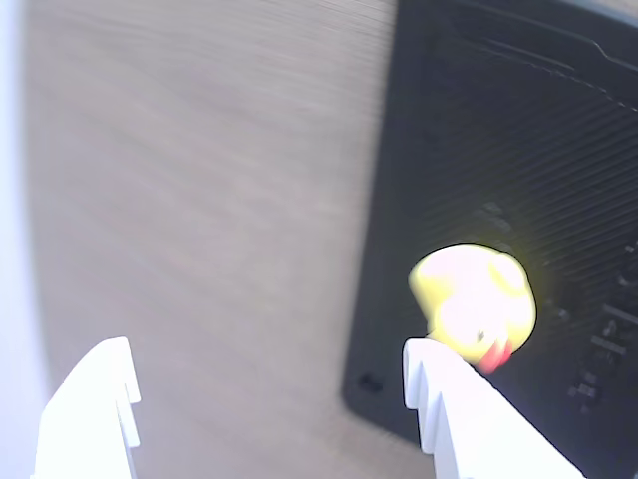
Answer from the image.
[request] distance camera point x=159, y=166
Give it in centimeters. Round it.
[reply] Close to 24 cm.
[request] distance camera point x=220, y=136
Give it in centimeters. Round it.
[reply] Close to 21 cm.
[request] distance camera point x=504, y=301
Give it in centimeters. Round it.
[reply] Close to 17 cm.
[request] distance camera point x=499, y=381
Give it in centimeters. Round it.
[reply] Close to 19 cm.
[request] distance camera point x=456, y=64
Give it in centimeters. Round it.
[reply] Close to 16 cm.
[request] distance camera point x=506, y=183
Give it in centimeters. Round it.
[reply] Close to 17 cm.
